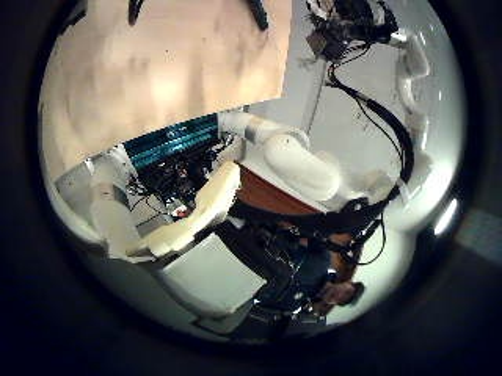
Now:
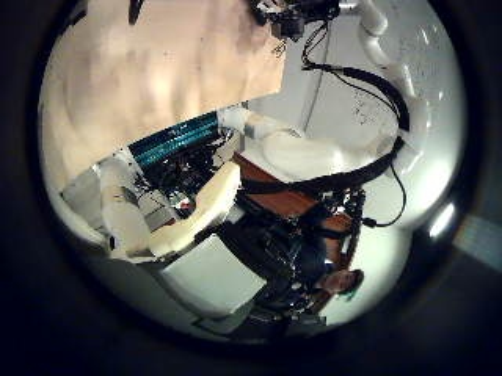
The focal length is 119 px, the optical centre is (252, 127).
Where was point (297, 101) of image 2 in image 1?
[298, 107]
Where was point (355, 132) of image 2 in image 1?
[357, 137]
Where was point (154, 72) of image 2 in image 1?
[154, 70]
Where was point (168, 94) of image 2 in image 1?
[168, 94]
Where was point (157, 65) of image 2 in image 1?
[158, 62]
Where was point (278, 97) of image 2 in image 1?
[279, 104]
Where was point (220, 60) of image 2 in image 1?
[222, 62]
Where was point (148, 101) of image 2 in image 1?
[146, 99]
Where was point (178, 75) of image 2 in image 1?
[178, 75]
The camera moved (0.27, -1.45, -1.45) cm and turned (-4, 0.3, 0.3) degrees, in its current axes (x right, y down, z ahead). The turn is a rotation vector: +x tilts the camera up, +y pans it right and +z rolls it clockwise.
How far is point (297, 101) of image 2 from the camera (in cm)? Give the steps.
In image 1: (298, 107)
Lens distortion: small
With the camera's turn undone = (298, 107) rotated by (4, -0.3, -0.3) degrees = (298, 98)
Parallax in y = 98 − 101 = -3 px, too small to triangulate
Depth by eye ≈ 111.9 cm
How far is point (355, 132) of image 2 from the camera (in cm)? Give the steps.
In image 1: (357, 137)
Lens distortion: too large to triangulate
Depth by eye ≈ 82.9 cm
